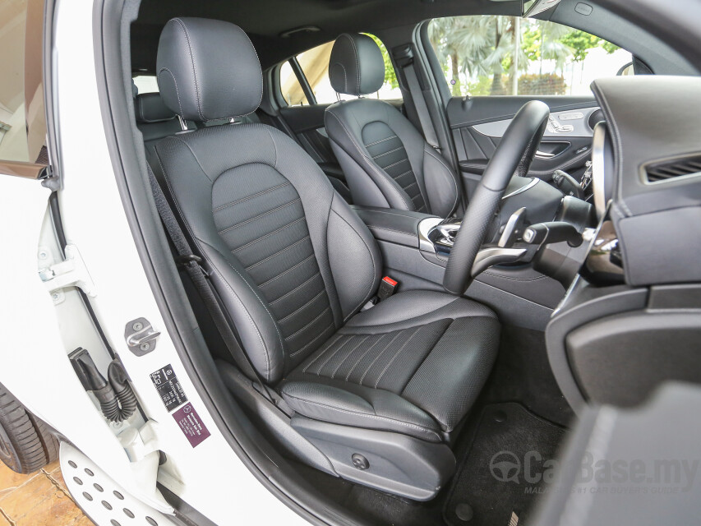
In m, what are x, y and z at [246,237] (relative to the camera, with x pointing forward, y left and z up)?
(1.20, 0.27, 0.07)

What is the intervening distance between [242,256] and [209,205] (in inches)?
5.8

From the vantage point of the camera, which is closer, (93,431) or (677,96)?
(677,96)

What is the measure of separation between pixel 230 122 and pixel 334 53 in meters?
1.21

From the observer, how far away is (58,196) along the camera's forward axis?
92 centimetres

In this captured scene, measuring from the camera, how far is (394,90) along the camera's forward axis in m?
2.71

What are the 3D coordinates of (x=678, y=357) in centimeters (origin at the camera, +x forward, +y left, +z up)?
(45, -33, -9)

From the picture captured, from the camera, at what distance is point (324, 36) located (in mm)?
2469

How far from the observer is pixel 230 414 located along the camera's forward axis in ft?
3.37

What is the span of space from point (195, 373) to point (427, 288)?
840 millimetres

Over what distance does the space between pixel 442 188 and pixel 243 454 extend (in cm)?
178

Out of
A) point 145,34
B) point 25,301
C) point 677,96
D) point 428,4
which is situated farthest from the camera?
point 428,4

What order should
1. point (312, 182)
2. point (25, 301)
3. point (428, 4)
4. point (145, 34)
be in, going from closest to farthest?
point (25, 301), point (312, 182), point (145, 34), point (428, 4)

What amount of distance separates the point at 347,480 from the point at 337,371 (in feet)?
0.89

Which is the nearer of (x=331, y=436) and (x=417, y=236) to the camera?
(x=331, y=436)

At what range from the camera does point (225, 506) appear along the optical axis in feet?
3.54

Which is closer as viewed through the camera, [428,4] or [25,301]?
[25,301]

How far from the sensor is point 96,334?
3.39 ft

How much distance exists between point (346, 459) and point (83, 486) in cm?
75

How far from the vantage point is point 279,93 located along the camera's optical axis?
9.66 feet

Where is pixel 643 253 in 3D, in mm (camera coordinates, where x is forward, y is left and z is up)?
(473, -306, 10)

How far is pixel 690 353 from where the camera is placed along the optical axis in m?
0.44

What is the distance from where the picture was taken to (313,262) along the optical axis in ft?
4.41
